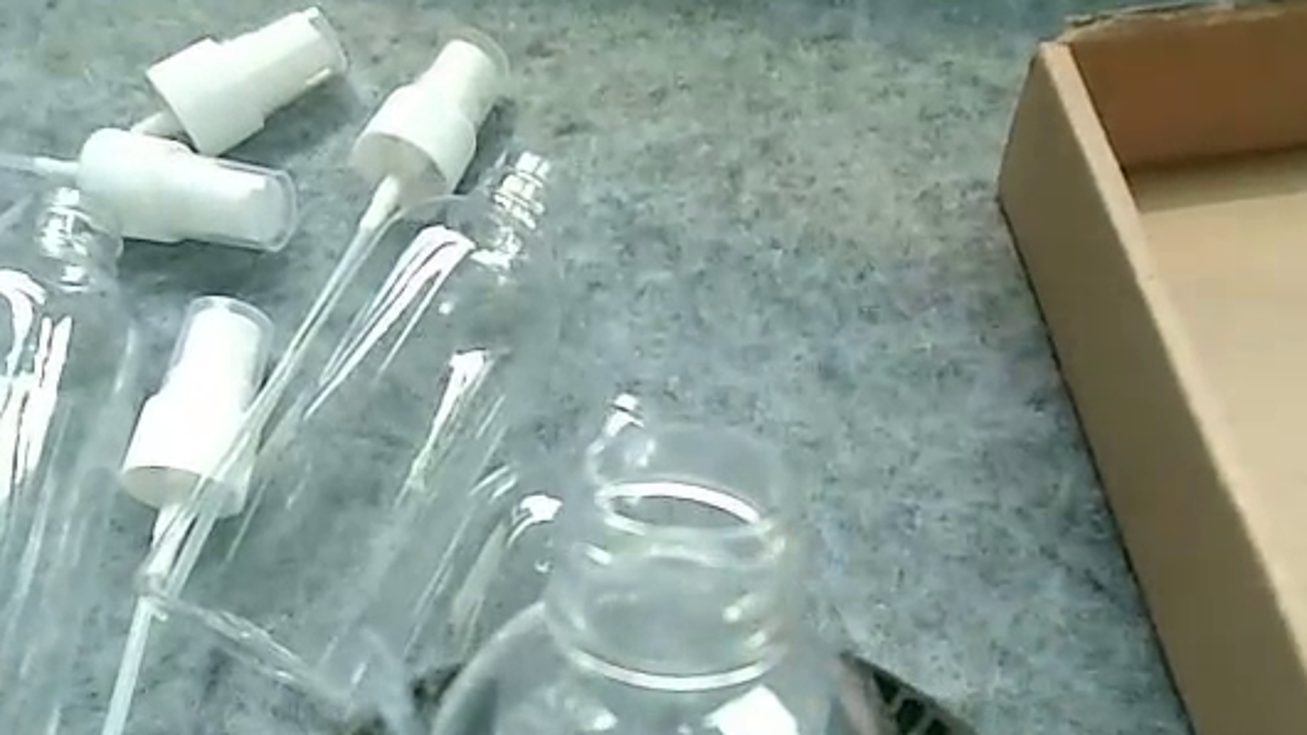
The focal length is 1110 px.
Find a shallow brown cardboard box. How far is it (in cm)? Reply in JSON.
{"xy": [1199, 173], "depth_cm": 24.9}
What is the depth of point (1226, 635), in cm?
17.8
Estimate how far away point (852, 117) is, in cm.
26.3
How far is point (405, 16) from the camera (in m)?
0.285
